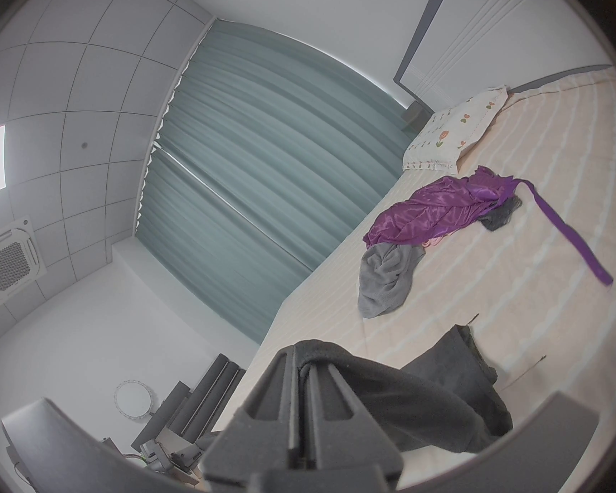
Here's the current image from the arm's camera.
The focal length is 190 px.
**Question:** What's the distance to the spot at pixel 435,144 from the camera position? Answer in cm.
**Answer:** 61.9cm

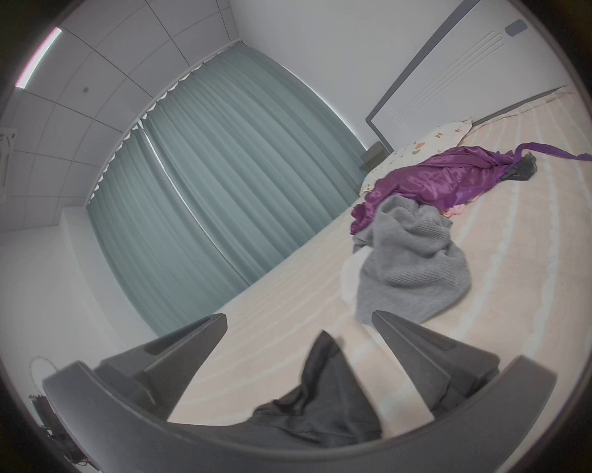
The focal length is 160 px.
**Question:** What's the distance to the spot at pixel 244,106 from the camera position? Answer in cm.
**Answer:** 127.4cm

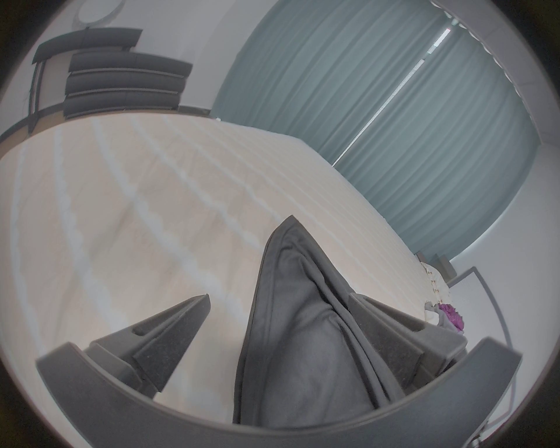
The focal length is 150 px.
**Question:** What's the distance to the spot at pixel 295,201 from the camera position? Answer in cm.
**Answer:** 31.5cm

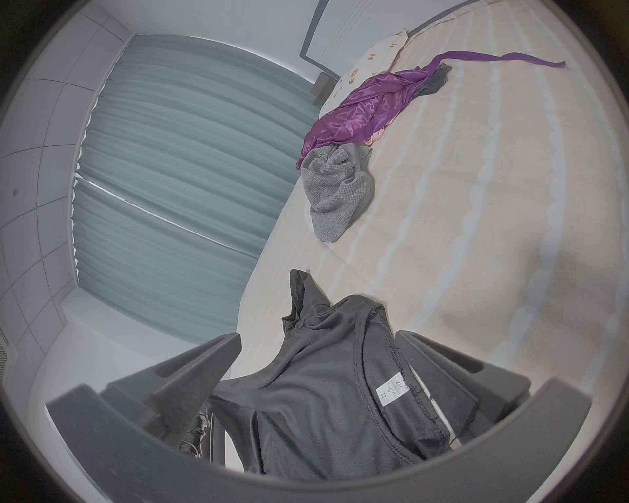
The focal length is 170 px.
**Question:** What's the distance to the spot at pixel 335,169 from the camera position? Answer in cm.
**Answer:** 28.3cm

